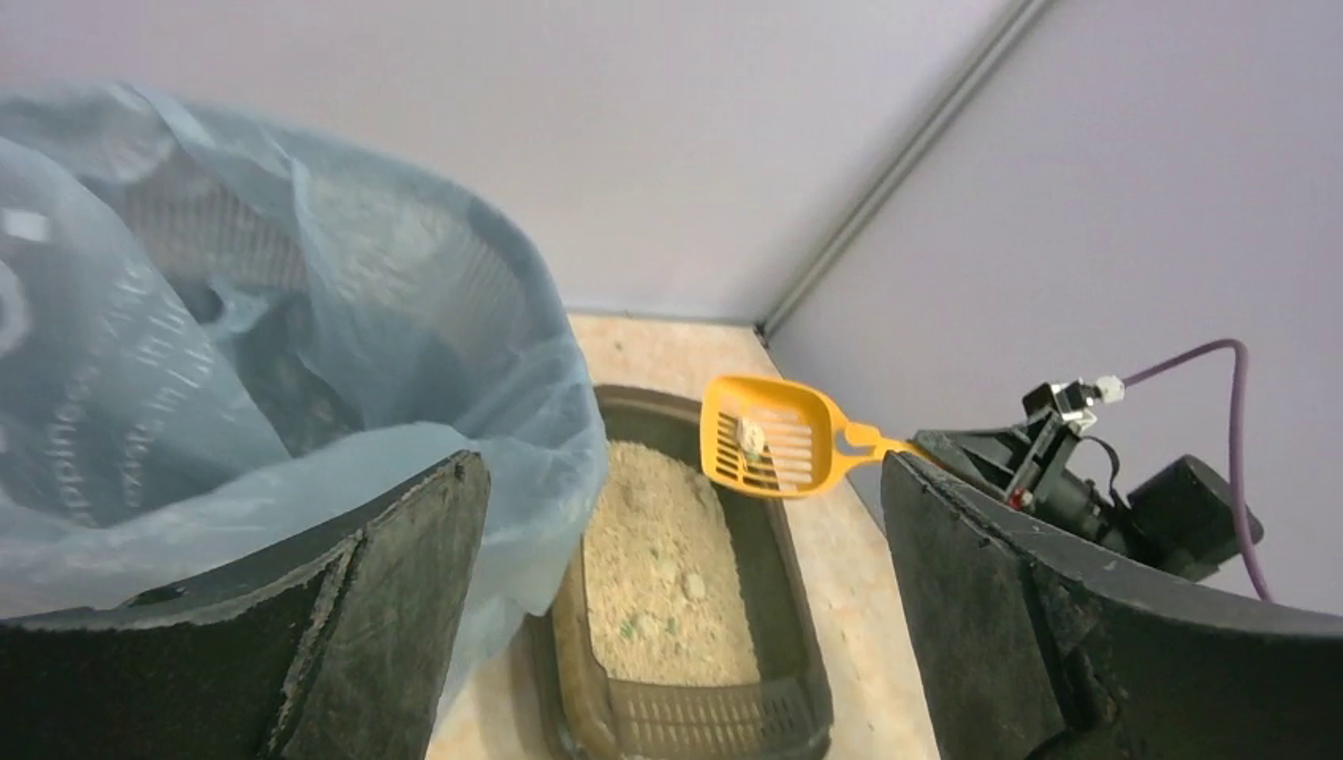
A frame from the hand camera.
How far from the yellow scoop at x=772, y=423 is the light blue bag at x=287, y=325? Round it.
34 cm.
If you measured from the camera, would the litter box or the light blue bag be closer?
The light blue bag.
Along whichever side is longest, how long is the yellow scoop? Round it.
17 cm.
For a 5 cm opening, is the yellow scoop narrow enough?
No.
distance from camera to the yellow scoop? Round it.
55 cm.
